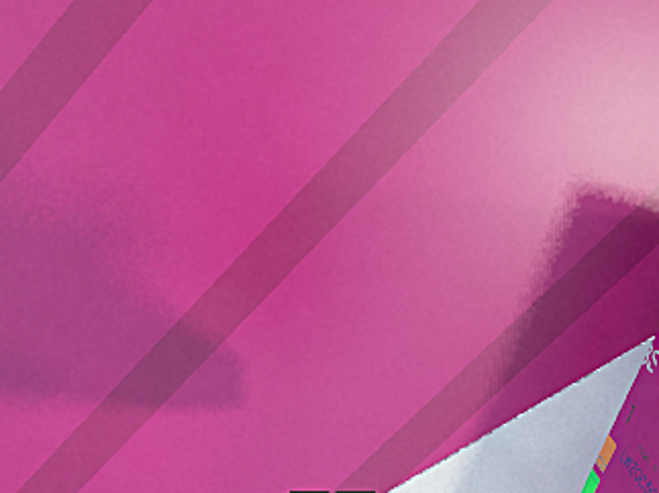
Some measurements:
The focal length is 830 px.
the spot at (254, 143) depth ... 16.1 centimetres
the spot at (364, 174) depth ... 16.4 centimetres
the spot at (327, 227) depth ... 16.7 centimetres
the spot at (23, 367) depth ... 17.1 centimetres
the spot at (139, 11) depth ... 15.2 centimetres
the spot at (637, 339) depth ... 18.0 centimetres
